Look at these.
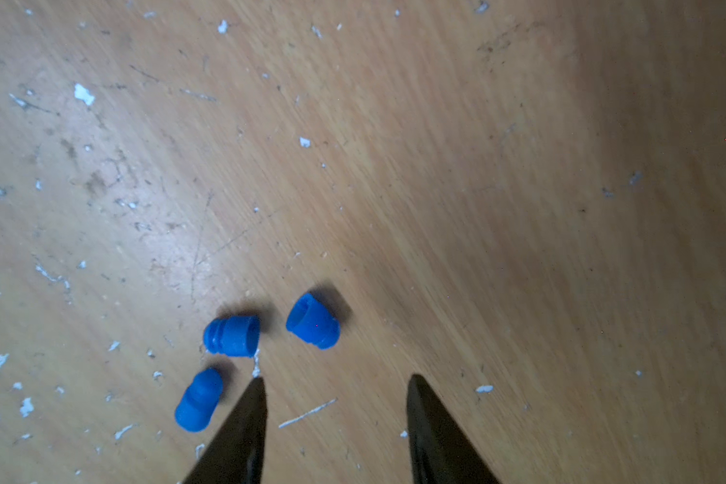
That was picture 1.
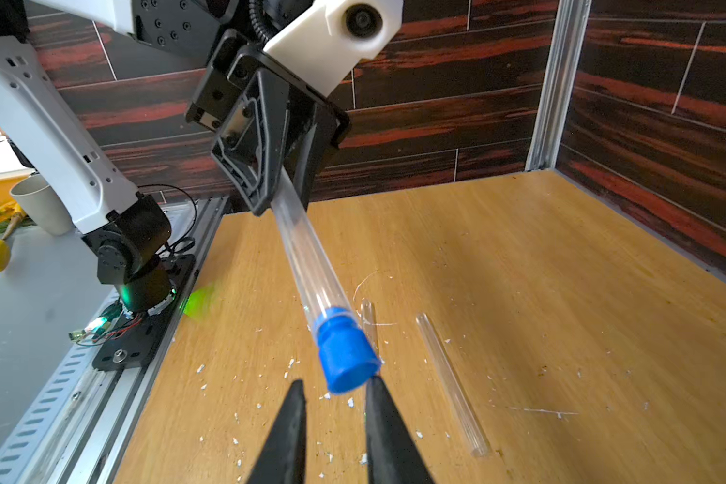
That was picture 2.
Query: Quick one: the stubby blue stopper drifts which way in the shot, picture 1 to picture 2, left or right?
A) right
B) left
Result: A
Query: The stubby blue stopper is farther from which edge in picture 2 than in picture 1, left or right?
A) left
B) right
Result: A
